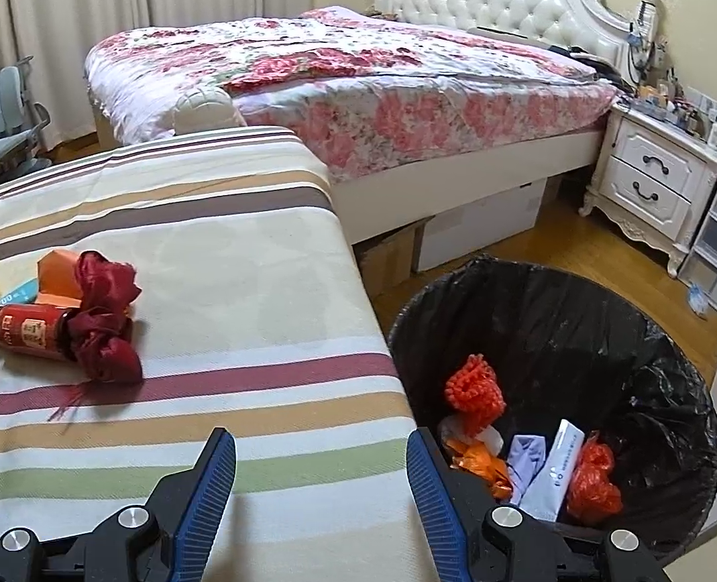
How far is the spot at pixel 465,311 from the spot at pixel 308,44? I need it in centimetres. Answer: 87.7 centimetres.
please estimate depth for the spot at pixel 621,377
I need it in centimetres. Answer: 30.4 centimetres.
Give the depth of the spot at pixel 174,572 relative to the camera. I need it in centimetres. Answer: 5.7 centimetres.
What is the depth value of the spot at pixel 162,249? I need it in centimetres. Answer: 21.5 centimetres.
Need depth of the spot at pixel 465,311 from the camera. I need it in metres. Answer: 0.342 metres.
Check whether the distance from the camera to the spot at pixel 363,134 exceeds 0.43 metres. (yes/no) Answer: Yes.
